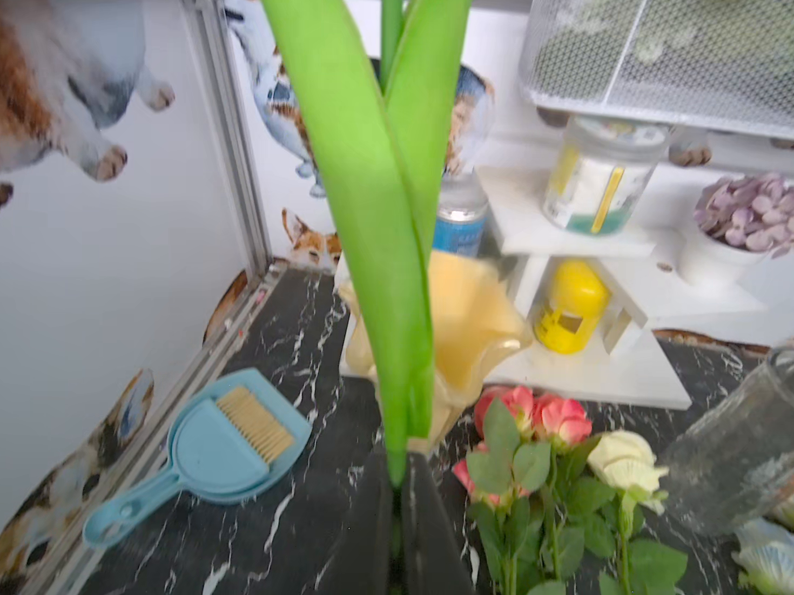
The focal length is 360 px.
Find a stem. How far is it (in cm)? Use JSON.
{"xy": [387, 41], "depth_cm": 7.8}
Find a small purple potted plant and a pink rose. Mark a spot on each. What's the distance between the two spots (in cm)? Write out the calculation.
Small purple potted plant: pixel (751, 224), depth ≈ 35.3 cm
Pink rose: pixel (559, 419), depth ≈ 41.1 cm
Gap in the image plane ≈ 25.8 cm
Depth gap = 41.1 - 35.3 = 5.8 cm
Total distance = √(gap in the image plane² + depth gap²) = √(25.8² + 5.8²) = 26.4 cm
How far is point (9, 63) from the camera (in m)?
0.27
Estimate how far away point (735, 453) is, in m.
0.33
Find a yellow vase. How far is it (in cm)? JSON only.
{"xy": [473, 303], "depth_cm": 32.1}
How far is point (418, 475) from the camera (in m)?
0.08
